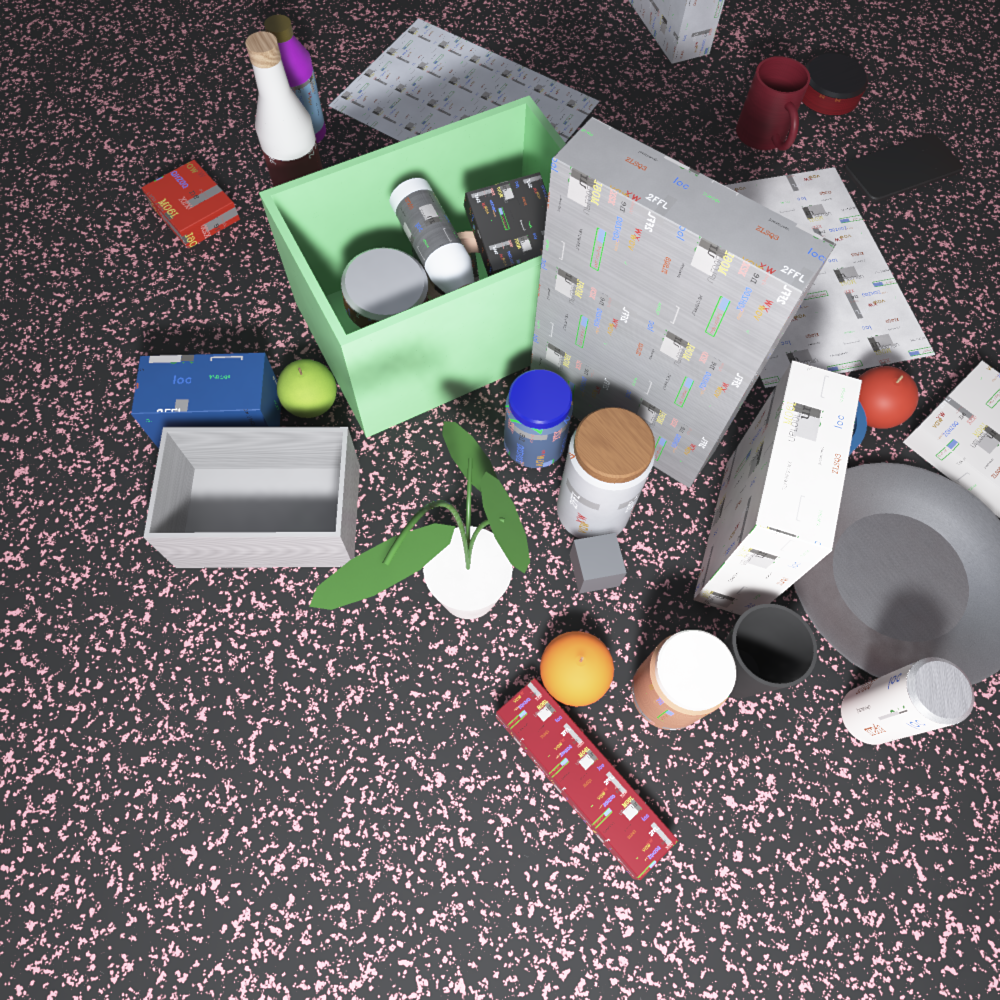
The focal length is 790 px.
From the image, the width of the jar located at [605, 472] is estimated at 7 cm.
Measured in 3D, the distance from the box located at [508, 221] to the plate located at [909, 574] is 54 cm.
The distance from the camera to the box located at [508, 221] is 78 cm.
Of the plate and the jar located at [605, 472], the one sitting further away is the plate.
